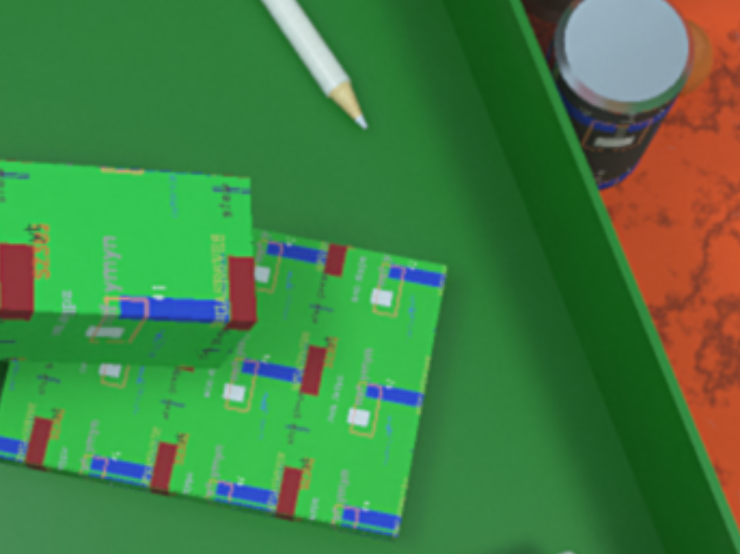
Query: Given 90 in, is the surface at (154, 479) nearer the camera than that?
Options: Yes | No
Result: Yes
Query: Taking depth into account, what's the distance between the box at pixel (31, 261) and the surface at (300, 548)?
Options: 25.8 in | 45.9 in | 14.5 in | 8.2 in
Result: 8.2 in
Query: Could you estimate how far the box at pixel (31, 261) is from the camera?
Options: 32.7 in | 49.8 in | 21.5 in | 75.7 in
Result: 32.7 in
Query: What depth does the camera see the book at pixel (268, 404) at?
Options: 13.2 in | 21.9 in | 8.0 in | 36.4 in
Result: 36.4 in
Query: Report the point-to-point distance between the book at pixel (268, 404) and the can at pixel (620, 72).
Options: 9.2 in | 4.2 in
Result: 9.2 in
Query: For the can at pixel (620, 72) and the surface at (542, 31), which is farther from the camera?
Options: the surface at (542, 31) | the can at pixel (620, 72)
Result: the surface at (542, 31)
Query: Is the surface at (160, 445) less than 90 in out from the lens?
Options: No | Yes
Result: Yes
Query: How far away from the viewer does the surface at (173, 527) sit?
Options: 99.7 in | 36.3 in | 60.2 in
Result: 36.3 in
